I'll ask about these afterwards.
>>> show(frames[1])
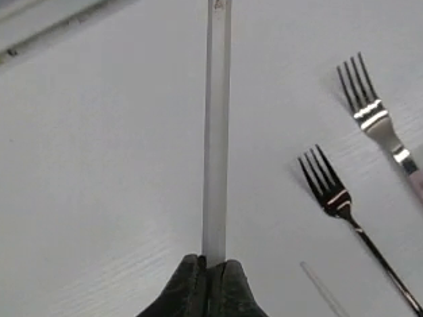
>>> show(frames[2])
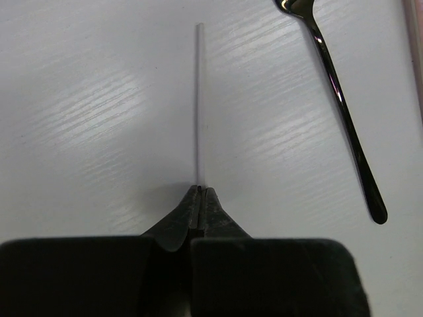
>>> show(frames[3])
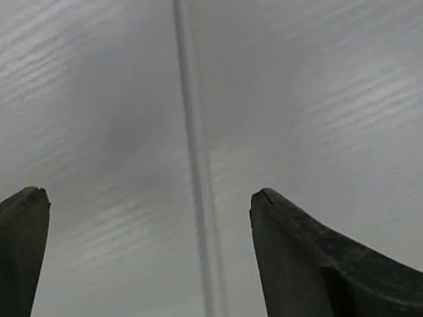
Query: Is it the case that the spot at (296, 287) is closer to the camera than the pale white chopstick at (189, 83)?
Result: yes
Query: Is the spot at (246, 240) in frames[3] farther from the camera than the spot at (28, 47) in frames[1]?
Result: no
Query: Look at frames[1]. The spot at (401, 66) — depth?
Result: 40.8 cm
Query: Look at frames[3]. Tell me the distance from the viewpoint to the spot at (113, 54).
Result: 18.9 cm
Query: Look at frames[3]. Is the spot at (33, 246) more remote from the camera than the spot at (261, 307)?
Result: no
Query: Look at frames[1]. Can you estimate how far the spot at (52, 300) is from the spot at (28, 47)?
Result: 18.9 cm
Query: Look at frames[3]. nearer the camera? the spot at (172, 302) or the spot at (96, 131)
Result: the spot at (96, 131)
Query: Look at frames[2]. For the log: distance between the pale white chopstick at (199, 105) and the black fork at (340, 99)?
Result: 8.3 cm
